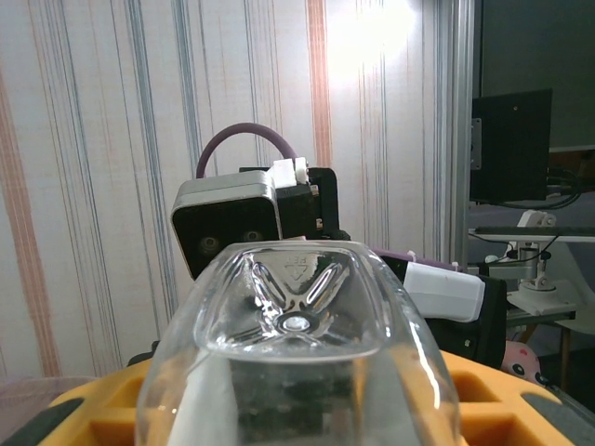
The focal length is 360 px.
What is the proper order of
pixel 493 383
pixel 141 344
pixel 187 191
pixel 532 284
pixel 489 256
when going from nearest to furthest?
pixel 493 383
pixel 187 191
pixel 141 344
pixel 489 256
pixel 532 284

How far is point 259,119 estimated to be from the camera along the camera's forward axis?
0.64 meters

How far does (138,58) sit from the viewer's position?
590 millimetres

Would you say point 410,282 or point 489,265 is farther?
point 489,265

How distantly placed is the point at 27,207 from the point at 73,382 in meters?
0.30

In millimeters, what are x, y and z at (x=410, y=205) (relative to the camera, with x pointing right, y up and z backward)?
(229, 29, -710)

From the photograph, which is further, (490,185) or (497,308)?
(490,185)

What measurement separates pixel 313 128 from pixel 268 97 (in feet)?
0.32

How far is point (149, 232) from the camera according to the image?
639 mm

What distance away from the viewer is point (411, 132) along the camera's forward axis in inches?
26.98

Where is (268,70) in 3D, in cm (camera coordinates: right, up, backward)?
(-4.4, 26.0, -62.5)

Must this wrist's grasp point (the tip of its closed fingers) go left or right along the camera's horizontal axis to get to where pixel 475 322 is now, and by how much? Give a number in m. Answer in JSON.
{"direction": "right", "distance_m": 0.205}

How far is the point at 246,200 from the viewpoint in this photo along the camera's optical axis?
5.79 inches

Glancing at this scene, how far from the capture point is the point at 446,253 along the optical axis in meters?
0.74

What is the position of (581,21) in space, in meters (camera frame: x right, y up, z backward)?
(1.467, 1.014, -1.836)

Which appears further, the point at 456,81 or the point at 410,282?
the point at 456,81

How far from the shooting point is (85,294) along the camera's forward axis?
638mm

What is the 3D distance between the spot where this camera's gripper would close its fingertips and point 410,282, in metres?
0.30

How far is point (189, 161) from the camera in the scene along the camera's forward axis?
630 mm

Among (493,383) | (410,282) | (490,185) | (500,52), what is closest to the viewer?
(493,383)

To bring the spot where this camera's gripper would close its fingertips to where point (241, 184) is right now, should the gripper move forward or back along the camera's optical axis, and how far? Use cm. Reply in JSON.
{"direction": "forward", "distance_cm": 6.2}

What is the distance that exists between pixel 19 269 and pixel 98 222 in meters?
0.15

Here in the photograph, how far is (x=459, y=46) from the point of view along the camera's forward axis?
645 millimetres

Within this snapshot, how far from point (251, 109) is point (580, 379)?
2542mm

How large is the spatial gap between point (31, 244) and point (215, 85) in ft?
1.36

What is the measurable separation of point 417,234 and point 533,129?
32.6cm

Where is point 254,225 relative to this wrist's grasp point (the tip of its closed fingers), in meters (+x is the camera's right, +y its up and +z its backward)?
(-0.017, 0.032, -0.059)
